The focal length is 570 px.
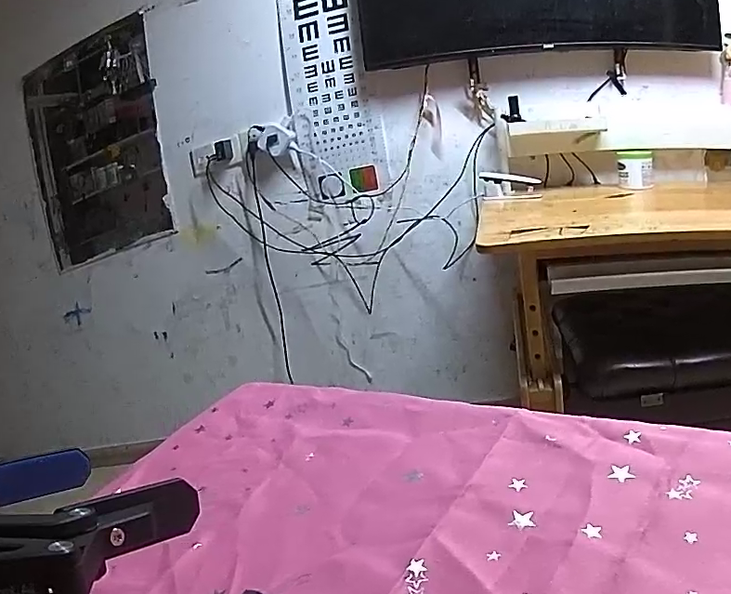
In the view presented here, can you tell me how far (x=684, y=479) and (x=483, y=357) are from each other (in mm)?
1470

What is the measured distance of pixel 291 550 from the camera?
0.285 metres

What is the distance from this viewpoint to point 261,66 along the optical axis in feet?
5.327

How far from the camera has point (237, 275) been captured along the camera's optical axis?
1.826 metres

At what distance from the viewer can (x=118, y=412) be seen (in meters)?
2.128

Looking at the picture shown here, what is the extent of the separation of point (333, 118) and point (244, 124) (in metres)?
0.283

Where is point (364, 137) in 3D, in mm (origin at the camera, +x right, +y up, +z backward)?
(-20, 464, -1618)

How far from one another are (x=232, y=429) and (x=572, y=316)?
39.40 inches

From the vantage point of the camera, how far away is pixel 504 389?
5.658 feet

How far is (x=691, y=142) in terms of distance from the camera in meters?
1.377

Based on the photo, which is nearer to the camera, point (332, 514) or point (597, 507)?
point (597, 507)

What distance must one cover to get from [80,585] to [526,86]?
5.226 feet

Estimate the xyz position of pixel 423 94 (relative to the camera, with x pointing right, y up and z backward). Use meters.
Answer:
(0.133, 0.578, -1.547)

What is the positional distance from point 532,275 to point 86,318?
5.655ft

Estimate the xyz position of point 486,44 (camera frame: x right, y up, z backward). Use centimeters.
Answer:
(27.8, 69.6, -141.7)

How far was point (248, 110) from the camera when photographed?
1.669 meters

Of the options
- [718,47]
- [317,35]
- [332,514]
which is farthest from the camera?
[317,35]

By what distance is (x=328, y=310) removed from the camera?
5.864 feet

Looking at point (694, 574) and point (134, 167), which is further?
point (134, 167)

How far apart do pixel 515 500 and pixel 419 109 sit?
4.706 ft

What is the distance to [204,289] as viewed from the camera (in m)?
1.873

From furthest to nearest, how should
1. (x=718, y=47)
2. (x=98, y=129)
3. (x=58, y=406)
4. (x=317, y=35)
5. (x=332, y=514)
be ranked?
(x=58, y=406)
(x=98, y=129)
(x=317, y=35)
(x=718, y=47)
(x=332, y=514)

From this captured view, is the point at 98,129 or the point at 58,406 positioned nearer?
the point at 98,129
